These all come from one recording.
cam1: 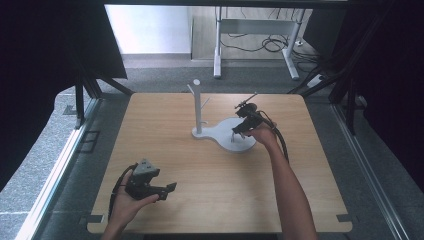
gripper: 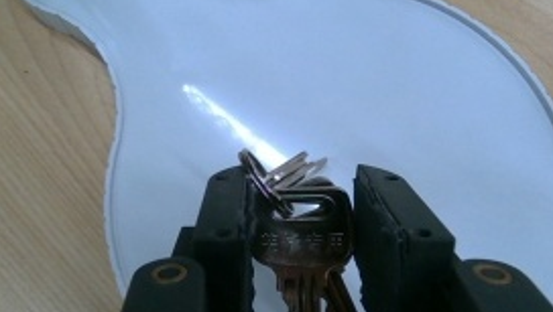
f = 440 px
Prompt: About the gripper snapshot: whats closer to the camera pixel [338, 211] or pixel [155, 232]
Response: Pixel [338, 211].

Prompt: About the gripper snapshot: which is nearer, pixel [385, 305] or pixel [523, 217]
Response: Pixel [385, 305].

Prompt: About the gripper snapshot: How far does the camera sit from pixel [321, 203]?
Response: Around 0.101 m.

